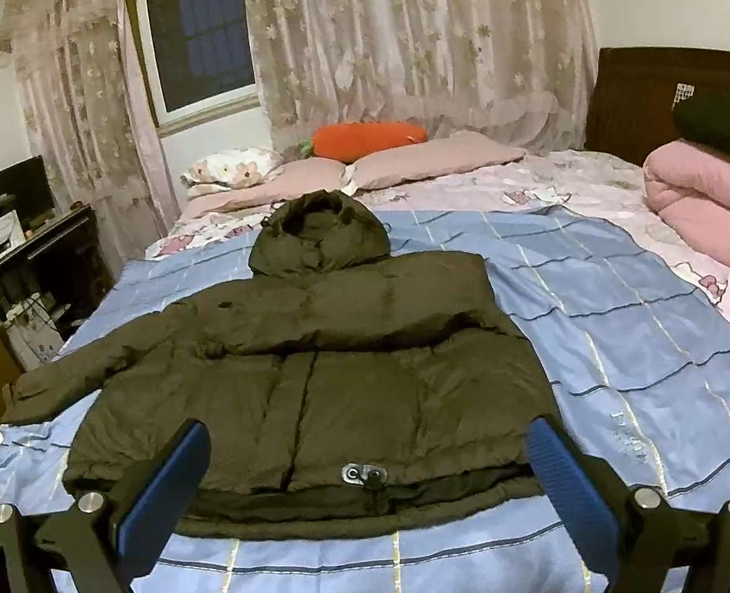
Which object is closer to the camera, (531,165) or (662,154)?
(662,154)

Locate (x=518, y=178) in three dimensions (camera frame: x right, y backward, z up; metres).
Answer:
(0.517, -1.183, 0.406)

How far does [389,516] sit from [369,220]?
23.06 inches

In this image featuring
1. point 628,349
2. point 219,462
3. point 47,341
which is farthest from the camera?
point 47,341

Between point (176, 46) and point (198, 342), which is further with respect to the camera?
point (176, 46)

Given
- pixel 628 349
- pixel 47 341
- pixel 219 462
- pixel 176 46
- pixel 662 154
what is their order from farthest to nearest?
pixel 176 46, pixel 47 341, pixel 662 154, pixel 628 349, pixel 219 462

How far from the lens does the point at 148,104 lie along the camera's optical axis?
150.4 cm

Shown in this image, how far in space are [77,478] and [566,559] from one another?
0.52 m

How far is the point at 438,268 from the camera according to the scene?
23.50 inches

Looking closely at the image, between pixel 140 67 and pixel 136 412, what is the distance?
1.79 metres

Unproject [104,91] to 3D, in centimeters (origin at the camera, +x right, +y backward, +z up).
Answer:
(-124.0, -130.4, 98.8)

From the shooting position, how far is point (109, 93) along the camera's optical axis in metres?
1.32

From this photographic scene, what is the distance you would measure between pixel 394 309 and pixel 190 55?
70.93 inches

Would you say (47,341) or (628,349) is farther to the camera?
(47,341)

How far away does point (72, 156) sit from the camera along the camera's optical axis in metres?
1.50

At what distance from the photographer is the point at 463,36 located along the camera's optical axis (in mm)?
1398

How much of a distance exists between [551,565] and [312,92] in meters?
1.75

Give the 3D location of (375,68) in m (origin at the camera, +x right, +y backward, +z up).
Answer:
(0.040, -1.474, 1.008)

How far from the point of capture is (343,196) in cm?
83.3

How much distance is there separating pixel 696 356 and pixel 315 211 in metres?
0.83

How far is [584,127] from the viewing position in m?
1.59

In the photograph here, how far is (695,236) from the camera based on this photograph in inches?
24.35

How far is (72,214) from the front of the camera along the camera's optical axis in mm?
1477
